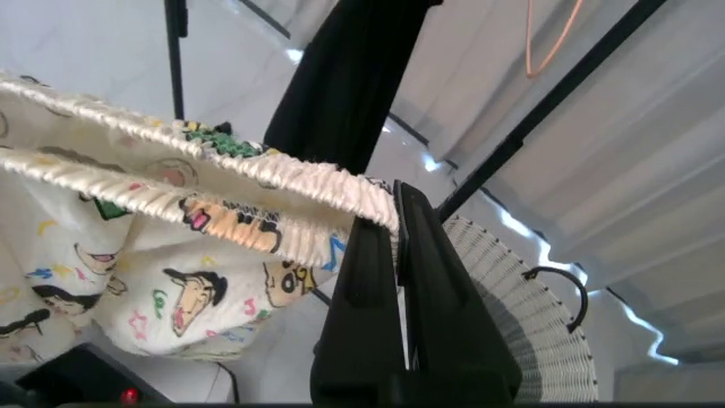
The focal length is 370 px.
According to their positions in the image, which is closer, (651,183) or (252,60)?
(651,183)

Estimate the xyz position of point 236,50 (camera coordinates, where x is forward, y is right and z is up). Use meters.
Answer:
(1.530, -0.516, 0.644)

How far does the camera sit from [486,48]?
126.9 centimetres

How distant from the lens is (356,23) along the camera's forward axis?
0.447 metres

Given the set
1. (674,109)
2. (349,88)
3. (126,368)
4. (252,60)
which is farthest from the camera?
(252,60)

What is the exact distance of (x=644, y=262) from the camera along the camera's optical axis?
4.191 ft

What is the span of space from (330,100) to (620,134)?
1.068 m

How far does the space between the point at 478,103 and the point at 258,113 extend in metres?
0.816

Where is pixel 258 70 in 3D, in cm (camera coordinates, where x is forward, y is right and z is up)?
(151.5, -41.6, 55.2)

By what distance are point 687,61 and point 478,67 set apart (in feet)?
1.909

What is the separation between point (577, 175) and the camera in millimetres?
1284

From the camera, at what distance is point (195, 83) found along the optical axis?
1.362m

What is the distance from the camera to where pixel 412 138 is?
157.8 cm

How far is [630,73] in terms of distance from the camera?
3.368 ft

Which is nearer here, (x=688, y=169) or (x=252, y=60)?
(x=688, y=169)

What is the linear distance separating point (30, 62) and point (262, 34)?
2.756 ft

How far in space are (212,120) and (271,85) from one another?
12.36 inches

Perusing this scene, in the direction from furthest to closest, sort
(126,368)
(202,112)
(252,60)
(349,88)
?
(252,60), (202,112), (126,368), (349,88)

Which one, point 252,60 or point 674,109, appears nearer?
point 674,109

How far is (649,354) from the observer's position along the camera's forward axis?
142.3 centimetres

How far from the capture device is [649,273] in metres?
1.338

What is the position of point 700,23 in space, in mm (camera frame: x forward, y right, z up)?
(889, 835, 443)

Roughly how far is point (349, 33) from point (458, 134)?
3.450ft
